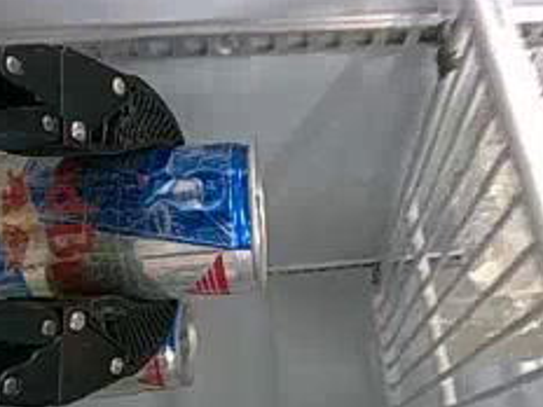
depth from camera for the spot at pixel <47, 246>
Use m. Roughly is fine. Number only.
0.16
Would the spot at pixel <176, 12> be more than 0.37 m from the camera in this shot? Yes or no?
No.
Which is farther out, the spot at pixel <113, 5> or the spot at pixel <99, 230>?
spot at pixel <113, 5>
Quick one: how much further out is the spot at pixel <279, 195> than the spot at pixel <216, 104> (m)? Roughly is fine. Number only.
0.09
